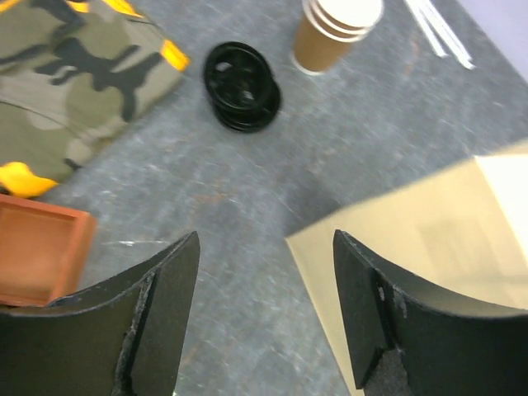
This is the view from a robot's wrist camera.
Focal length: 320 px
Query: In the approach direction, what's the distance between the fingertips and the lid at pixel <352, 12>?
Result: Around 12.7 inches to go.
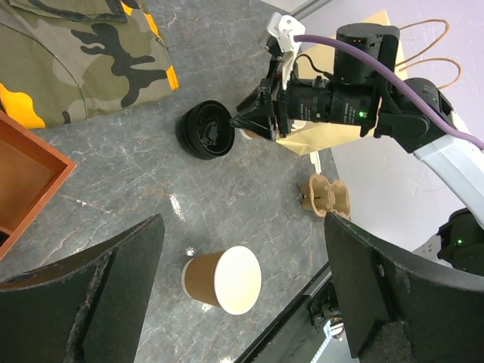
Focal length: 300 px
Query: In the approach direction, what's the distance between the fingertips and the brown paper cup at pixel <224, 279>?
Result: Around 2.6 inches to go.
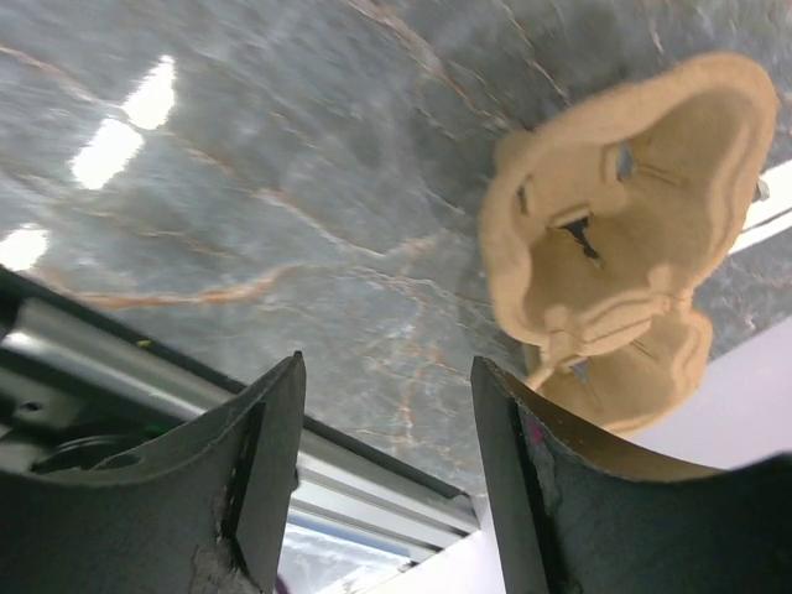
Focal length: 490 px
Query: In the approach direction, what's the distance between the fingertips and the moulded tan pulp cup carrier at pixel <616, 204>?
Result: Around 3.5 inches to go.
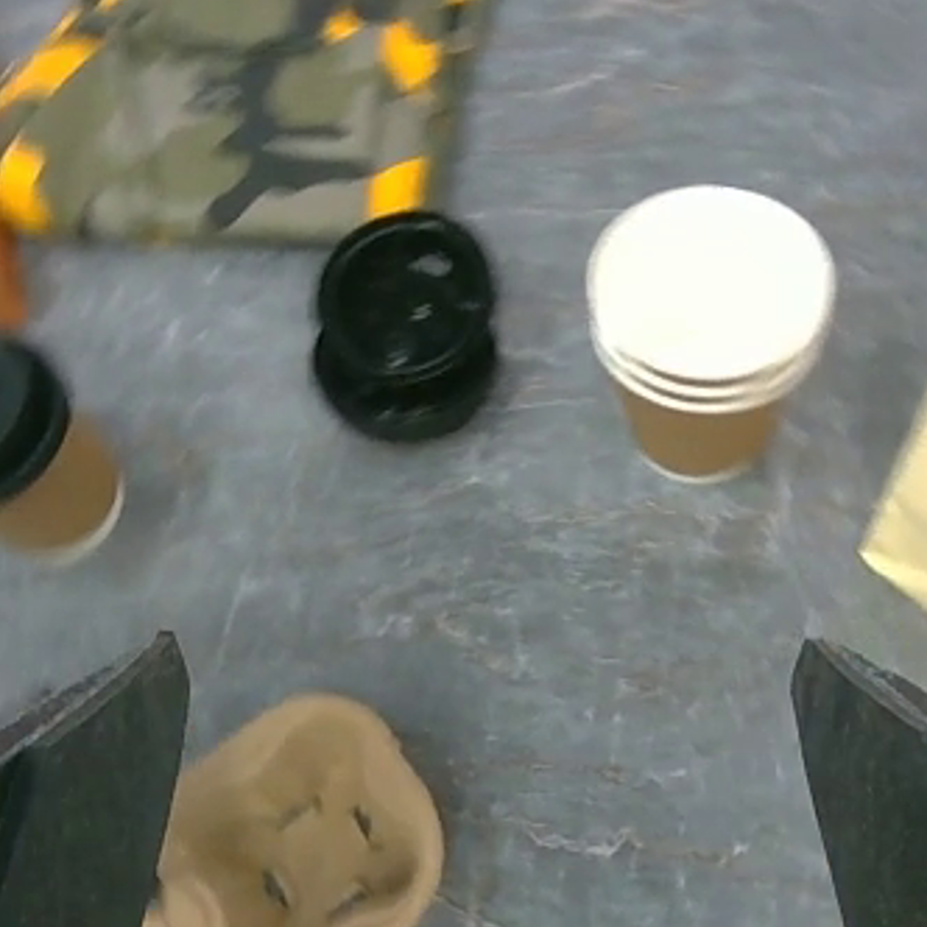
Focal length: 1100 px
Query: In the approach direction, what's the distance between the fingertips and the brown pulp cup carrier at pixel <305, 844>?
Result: Around 4.4 inches to go.
